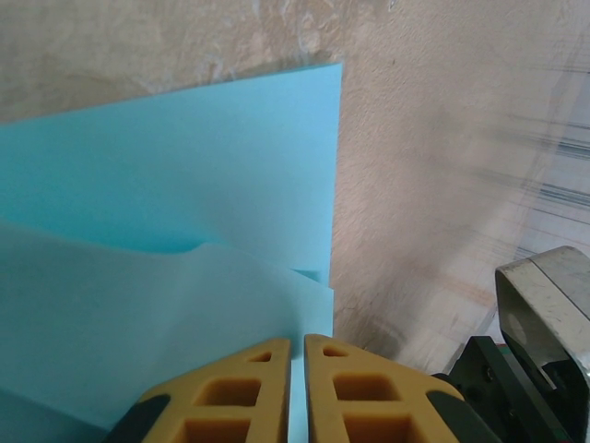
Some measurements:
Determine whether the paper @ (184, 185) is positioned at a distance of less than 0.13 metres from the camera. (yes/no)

Yes.

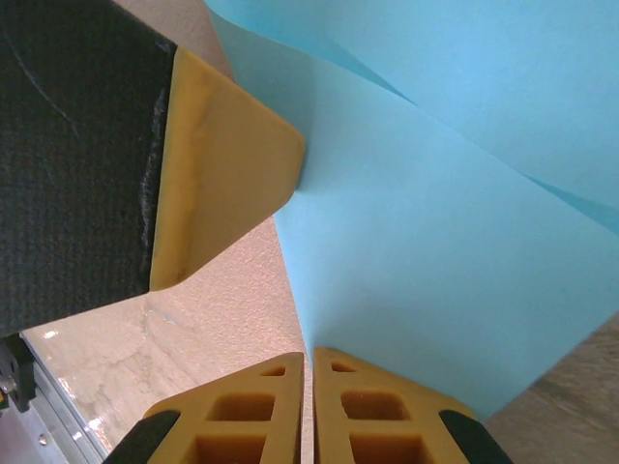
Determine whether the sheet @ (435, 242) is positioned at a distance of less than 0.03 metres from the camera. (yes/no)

No.

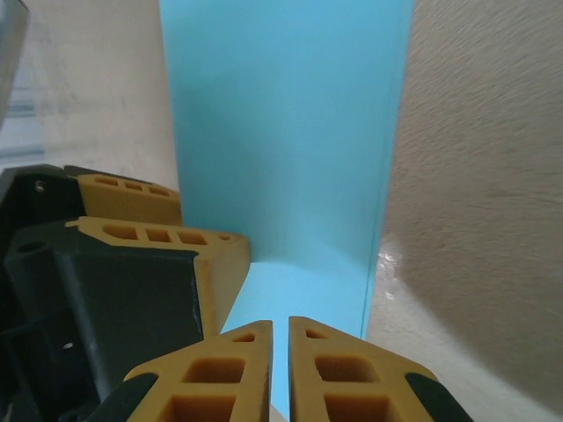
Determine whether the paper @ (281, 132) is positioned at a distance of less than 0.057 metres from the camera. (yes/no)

No.

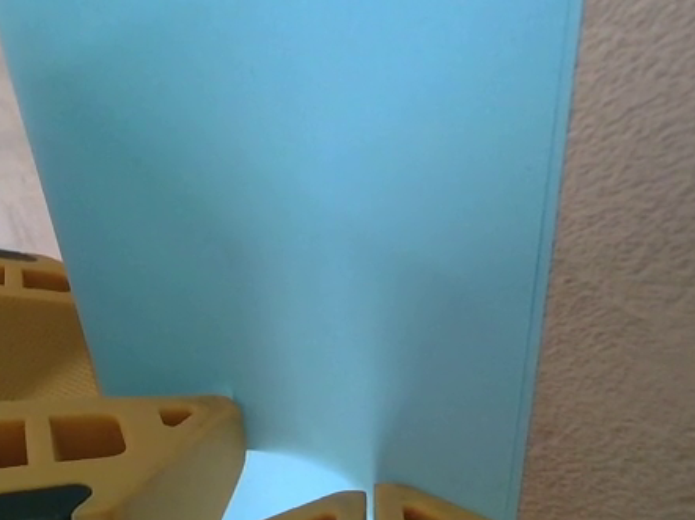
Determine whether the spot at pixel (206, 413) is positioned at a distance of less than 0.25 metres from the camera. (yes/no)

Yes.

